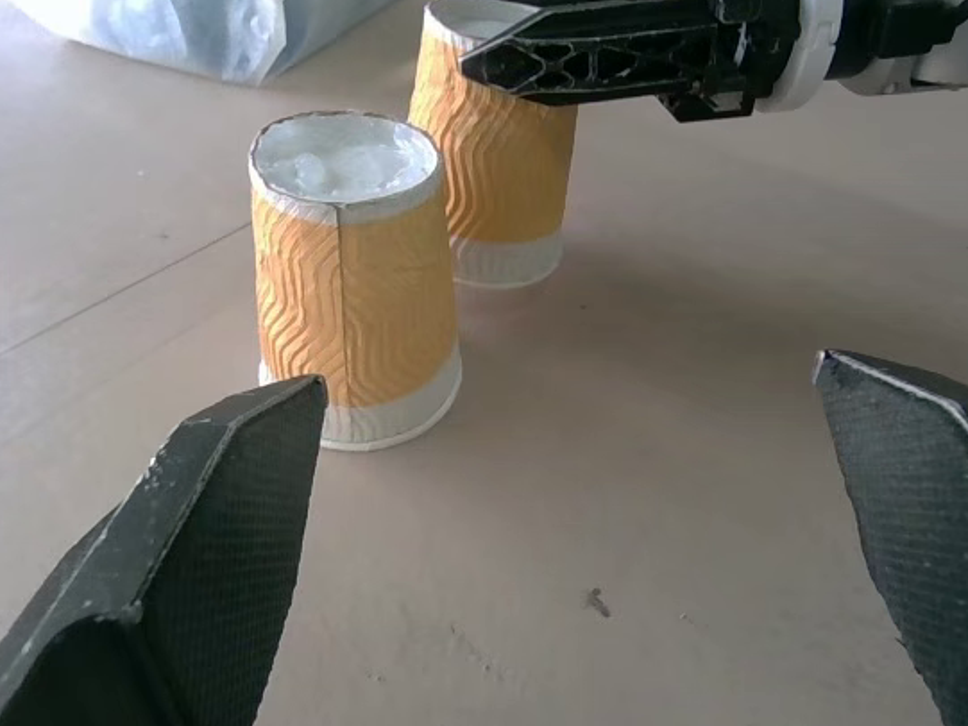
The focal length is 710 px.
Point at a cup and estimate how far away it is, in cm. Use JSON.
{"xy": [351, 236], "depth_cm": 19.3}
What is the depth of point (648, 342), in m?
0.284
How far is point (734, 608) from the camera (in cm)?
20.1
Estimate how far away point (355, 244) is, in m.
0.195
